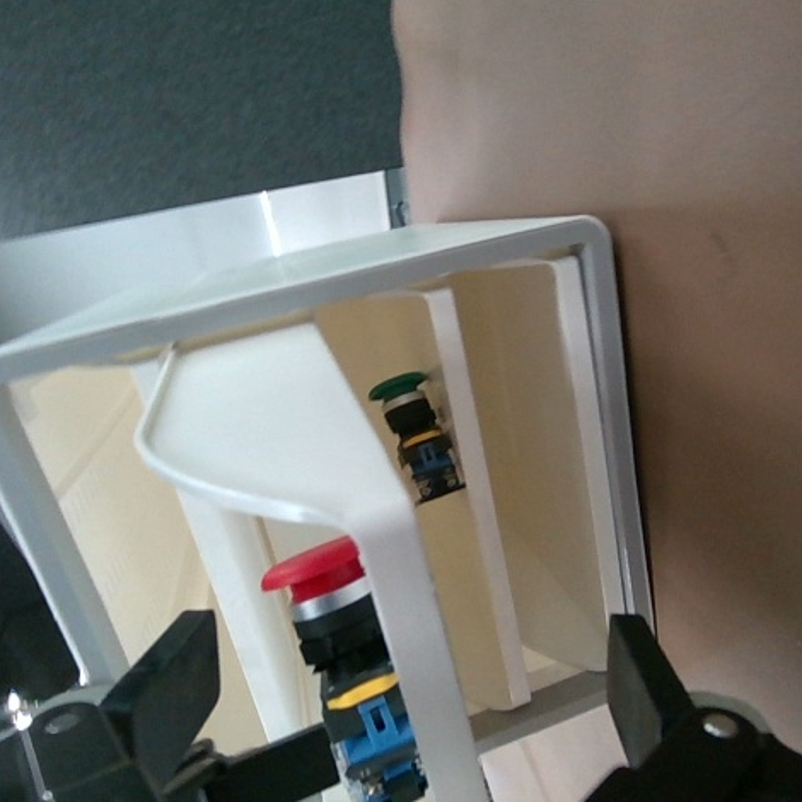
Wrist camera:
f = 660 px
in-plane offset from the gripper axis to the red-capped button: 2.9 centimetres to the left; 1.0 centimetres up
